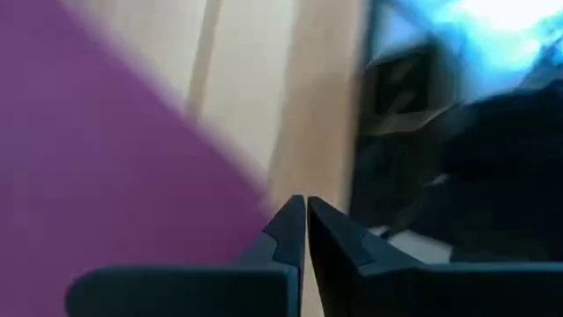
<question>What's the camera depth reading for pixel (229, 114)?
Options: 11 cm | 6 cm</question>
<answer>11 cm</answer>
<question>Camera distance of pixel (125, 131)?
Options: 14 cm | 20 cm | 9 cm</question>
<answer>9 cm</answer>
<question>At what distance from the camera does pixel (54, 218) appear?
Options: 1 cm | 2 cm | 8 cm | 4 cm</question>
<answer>8 cm</answer>
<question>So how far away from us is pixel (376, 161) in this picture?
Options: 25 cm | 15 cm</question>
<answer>15 cm</answer>
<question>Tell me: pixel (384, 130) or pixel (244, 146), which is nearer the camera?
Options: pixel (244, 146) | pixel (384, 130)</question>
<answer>pixel (244, 146)</answer>
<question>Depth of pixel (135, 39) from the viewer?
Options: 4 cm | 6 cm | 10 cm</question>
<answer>10 cm</answer>
